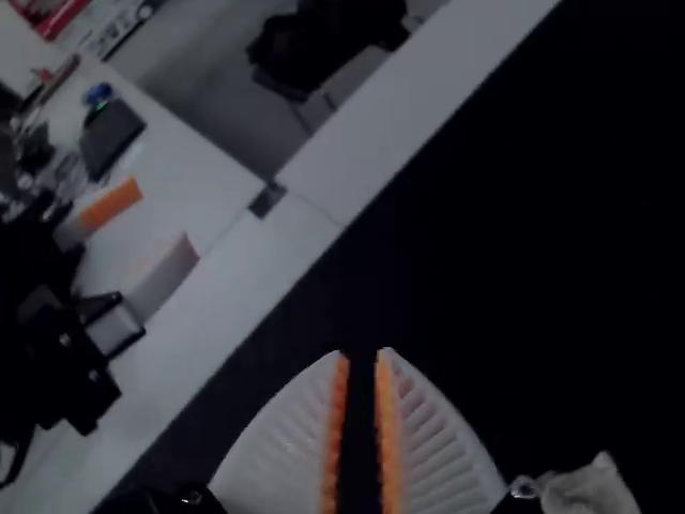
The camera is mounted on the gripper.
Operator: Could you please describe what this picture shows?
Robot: A dim, tilted view shows two pale ribbed gripper fingers above a dark surface, with a white table edge and assorted items to the left and a dark chair-like shape in the background.
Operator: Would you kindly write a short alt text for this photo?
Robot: A robot gripper's ribbed fingers point over a black surface beside a cluttered white table.
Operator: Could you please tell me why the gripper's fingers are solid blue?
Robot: They're actually white with orange inner edges.
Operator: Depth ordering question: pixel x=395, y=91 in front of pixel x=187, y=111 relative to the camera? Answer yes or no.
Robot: Yes
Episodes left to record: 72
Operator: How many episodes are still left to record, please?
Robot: 72 episodes
